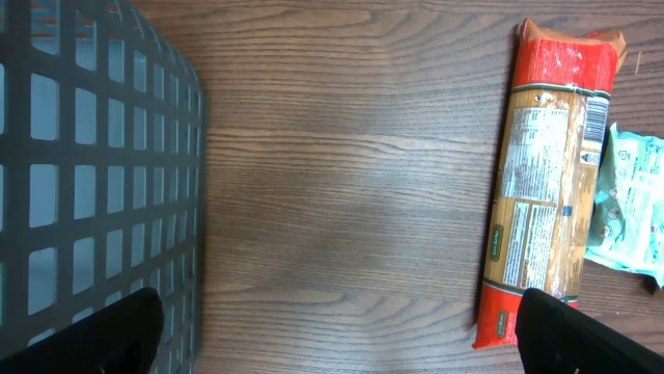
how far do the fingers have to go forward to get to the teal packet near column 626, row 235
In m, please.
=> 0.174 m
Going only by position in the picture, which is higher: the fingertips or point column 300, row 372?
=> The fingertips
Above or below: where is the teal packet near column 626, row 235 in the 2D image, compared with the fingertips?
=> Above
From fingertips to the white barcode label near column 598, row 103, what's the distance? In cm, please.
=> 31.8 cm
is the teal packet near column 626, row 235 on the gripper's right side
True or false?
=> True
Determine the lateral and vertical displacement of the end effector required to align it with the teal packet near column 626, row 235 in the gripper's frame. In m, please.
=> 0.257 m to the right, 0.093 m down
